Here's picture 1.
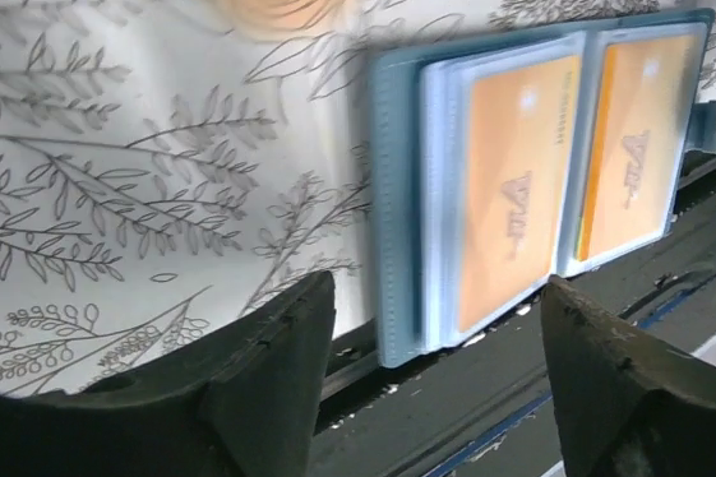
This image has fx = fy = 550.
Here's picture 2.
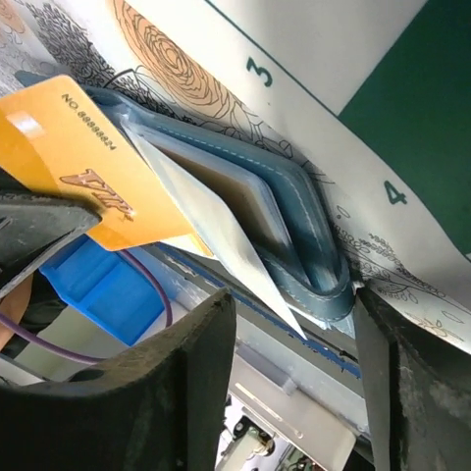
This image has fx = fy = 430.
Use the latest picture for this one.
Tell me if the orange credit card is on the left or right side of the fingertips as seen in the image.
left
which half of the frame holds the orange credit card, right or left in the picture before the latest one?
right
